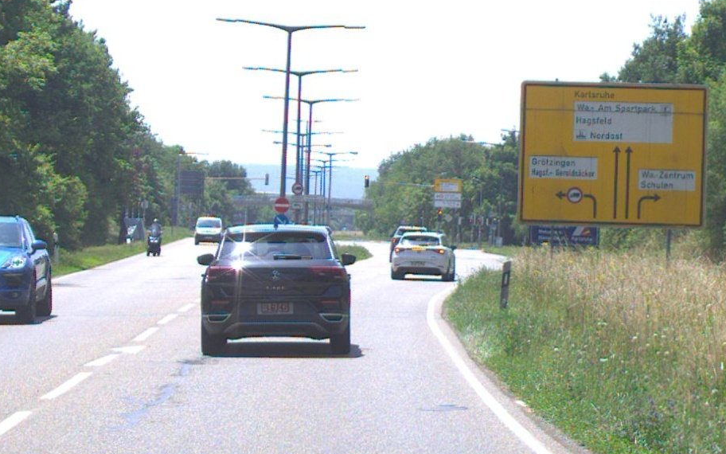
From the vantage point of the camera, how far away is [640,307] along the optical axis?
3137 centimetres

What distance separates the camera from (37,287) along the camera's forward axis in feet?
138

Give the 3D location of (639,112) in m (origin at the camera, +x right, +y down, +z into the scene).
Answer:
(6.06, -2.48, 59.75)

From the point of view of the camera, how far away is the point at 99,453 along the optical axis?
704 inches

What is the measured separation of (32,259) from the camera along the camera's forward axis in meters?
42.0

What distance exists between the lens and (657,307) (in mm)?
31200

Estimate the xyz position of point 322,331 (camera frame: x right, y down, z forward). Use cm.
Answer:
(-45, 118, 3095)

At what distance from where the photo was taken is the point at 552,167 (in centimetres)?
5984

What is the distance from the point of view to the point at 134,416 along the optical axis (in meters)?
21.3

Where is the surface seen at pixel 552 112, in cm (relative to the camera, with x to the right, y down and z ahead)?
(416, -249, 5988)

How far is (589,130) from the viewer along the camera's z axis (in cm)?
5980

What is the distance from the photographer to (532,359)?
29.0 metres
